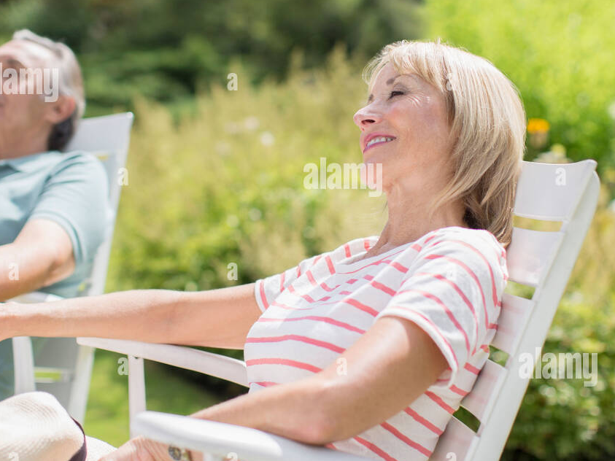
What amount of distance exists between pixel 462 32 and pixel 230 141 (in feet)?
12.0

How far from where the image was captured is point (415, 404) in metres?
1.47

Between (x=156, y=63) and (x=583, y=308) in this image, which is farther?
(x=156, y=63)

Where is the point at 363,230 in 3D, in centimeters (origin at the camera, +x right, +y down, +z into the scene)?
(28, 0, 376)

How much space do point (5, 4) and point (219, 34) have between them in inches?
266

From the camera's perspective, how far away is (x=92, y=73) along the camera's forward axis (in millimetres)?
16908

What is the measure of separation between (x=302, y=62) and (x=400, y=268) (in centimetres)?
1764

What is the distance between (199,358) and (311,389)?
0.73 meters

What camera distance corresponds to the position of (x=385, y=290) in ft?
4.90

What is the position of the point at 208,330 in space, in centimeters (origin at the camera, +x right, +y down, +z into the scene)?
(-25, 25, 191)

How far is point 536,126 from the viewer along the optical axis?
4.88 m

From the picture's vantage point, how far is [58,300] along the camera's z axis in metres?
1.95

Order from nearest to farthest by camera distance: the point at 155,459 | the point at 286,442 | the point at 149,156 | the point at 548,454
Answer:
1. the point at 286,442
2. the point at 155,459
3. the point at 548,454
4. the point at 149,156

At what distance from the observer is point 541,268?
4.93 feet

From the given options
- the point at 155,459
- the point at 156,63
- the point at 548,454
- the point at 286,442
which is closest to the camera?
the point at 286,442

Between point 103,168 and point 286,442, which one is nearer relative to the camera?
point 286,442

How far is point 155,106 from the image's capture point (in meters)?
8.67

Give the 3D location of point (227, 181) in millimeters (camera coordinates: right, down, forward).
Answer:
(-490, -306, 4725)

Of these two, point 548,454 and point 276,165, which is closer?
point 548,454

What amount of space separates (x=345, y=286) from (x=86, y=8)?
2027 centimetres

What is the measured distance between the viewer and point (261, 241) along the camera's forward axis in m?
4.01

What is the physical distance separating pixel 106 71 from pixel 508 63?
1205 cm

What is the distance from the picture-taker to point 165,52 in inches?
704
